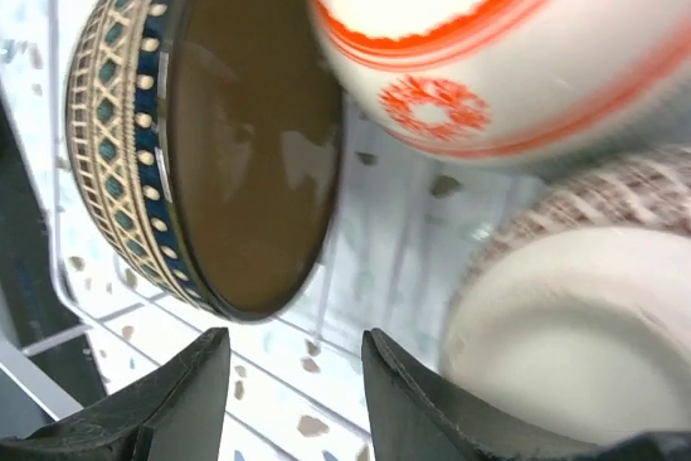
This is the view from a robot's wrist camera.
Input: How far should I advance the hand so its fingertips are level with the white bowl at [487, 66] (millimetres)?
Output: 16 mm
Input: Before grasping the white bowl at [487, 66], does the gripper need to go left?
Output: No
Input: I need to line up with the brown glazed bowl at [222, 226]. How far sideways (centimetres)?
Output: 1.9 cm left
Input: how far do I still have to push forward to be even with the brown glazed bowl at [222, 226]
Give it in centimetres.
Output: 1.2 cm
